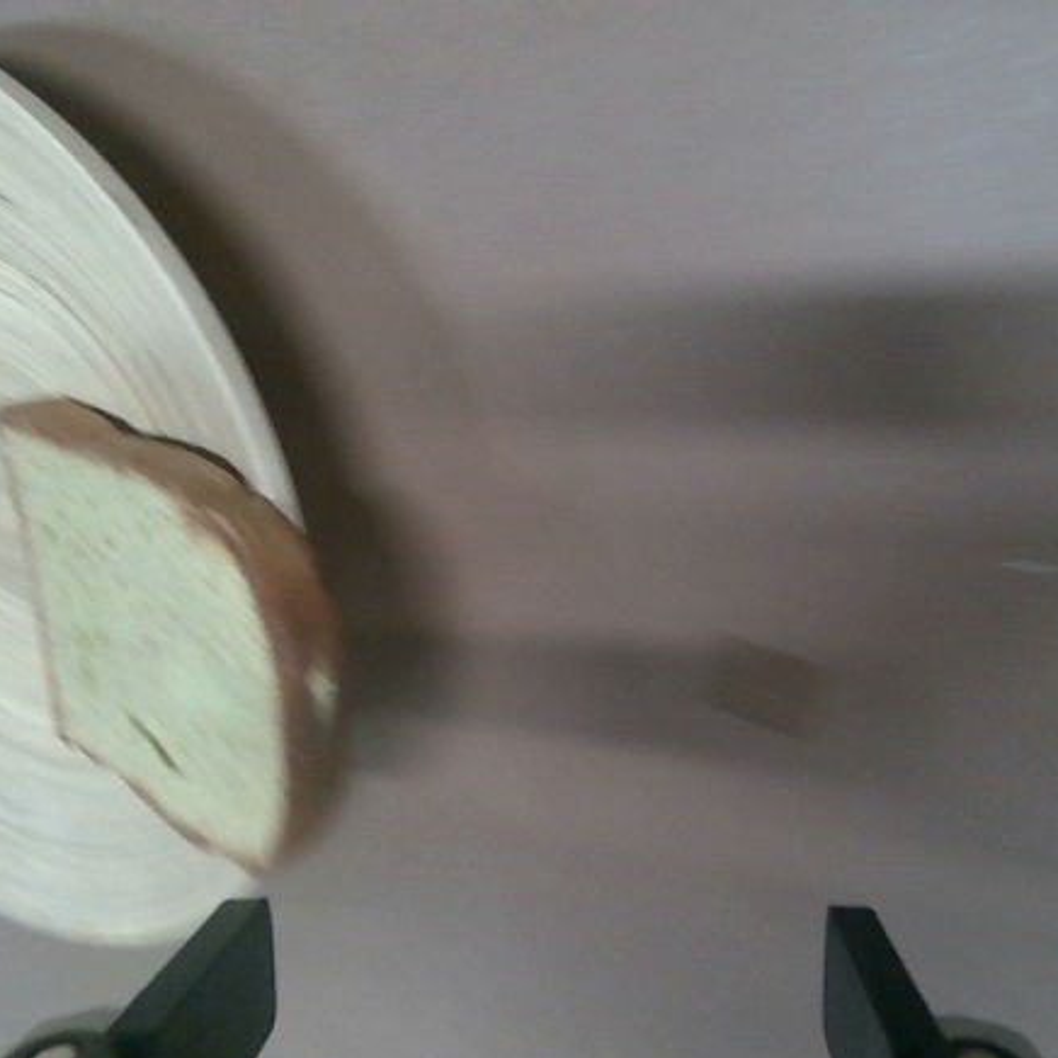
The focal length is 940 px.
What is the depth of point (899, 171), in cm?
19.8
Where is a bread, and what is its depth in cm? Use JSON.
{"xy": [185, 607], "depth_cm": 24.3}
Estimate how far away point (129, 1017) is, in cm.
11.5
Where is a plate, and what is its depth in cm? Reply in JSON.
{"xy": [8, 272], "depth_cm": 27.4}
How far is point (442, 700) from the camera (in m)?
0.293
